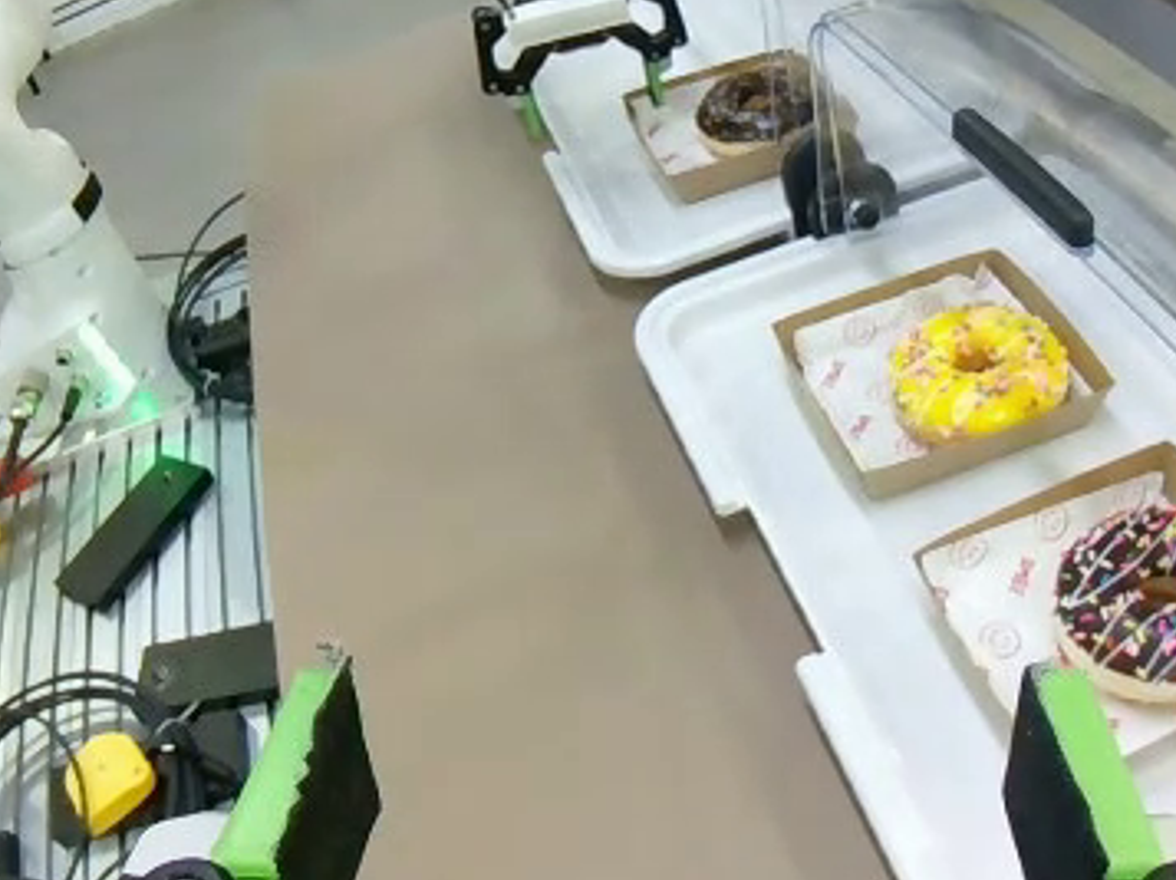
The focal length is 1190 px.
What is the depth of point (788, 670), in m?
0.526
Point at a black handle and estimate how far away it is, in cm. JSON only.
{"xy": [980, 140], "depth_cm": 45.6}
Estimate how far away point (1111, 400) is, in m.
0.576
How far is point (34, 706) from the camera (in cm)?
75.5
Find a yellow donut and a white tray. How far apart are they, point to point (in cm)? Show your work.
Yellow donut: at (980, 370), depth: about 59.8 cm
White tray: at (914, 726), depth: about 48.0 cm
Offset in the image plane: about 16.1 cm
Depth offset = 59.8 - 48.0 = 11.8 cm
Straight-line distance = sqrt(offset in the image plane^2 + depth offset^2) = sqrt(16.1^2 + 11.8^2) = 20.0 cm
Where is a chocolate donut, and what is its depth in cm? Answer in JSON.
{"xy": [752, 107], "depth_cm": 85.0}
